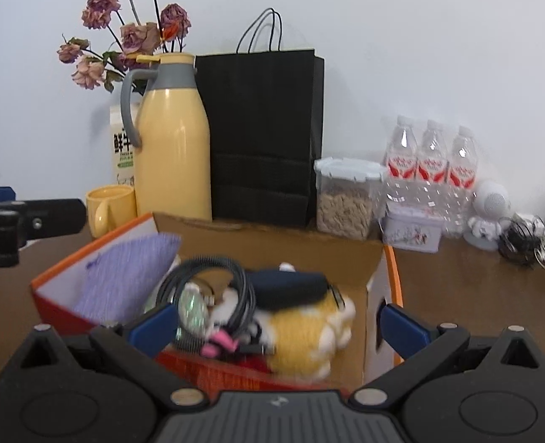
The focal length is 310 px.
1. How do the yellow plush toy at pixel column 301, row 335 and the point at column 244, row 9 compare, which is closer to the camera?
The yellow plush toy at pixel column 301, row 335
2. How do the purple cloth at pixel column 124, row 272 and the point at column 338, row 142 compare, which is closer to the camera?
The purple cloth at pixel column 124, row 272
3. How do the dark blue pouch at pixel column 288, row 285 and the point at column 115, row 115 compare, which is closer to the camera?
The dark blue pouch at pixel column 288, row 285
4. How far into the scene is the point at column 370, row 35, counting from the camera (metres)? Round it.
0.53m
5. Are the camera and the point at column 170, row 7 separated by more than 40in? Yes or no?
No
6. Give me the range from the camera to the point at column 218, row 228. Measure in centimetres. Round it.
41cm
